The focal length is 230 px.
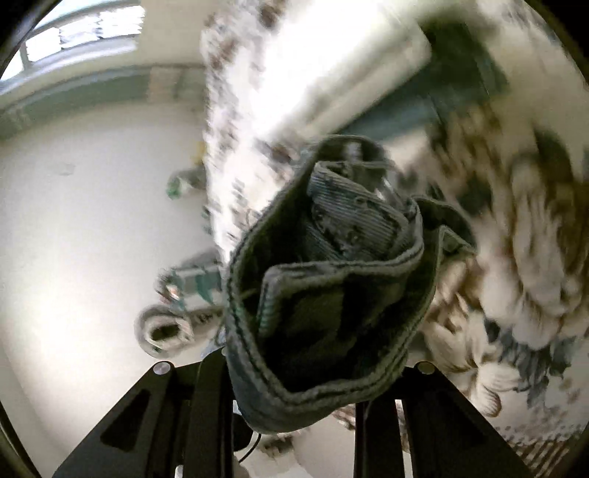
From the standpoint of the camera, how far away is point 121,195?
147.5cm

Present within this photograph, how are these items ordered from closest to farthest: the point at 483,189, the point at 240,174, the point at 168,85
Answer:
the point at 483,189 → the point at 240,174 → the point at 168,85

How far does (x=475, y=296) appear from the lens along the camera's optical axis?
203mm

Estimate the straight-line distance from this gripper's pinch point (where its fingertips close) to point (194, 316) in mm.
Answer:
1810

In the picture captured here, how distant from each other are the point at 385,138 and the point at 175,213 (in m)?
1.922

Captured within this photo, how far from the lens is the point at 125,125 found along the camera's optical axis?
1.425 metres

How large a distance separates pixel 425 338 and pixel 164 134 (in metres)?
2.338

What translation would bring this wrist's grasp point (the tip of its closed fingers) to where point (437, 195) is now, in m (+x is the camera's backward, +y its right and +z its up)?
(-0.102, 0.176, 0.102)

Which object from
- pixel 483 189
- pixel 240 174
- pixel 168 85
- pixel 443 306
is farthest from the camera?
pixel 168 85

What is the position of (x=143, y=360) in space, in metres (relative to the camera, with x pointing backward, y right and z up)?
(-1.493, -1.327, -0.992)

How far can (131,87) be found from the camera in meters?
1.156

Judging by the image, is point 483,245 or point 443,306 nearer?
point 483,245

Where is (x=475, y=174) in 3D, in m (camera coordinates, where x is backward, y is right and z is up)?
(-0.185, 0.207, 0.085)

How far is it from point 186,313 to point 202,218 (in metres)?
0.853

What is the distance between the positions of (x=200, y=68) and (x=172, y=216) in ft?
4.576

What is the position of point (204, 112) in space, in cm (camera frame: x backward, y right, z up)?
(-189.9, -91.5, 141.2)

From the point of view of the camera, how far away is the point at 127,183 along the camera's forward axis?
1.505m

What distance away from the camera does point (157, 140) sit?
1645mm

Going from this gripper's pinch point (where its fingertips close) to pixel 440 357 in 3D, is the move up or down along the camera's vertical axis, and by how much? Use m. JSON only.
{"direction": "down", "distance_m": 0.117}

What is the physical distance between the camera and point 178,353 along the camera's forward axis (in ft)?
5.431

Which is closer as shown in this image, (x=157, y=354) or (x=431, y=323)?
(x=431, y=323)

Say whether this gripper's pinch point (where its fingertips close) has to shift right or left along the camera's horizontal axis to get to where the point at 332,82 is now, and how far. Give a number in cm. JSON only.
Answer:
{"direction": "right", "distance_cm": 3.8}

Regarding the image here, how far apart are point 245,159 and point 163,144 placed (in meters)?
1.676

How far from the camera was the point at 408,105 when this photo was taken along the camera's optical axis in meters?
0.192

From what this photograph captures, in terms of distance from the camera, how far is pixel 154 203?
1.663 m

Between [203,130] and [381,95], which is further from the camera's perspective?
[203,130]

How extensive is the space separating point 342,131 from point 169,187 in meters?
1.935
